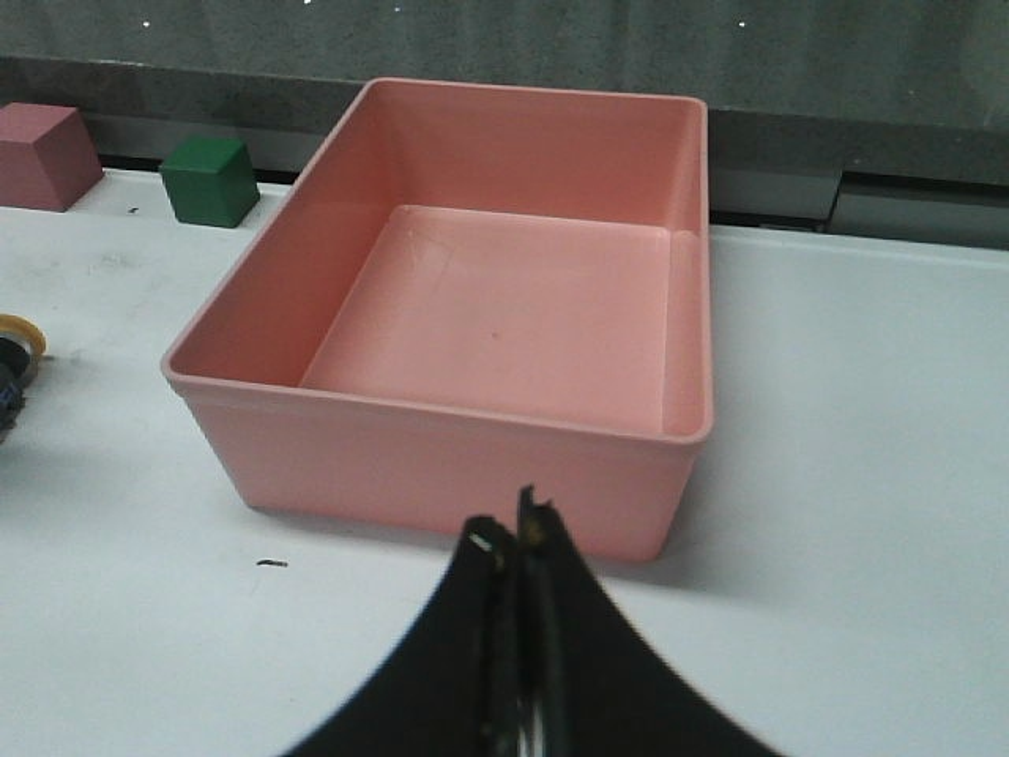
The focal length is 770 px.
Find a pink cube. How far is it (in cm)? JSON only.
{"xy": [51, 164], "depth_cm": 60.4}
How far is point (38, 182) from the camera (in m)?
0.607
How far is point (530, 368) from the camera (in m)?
0.485
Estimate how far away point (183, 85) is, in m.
0.604
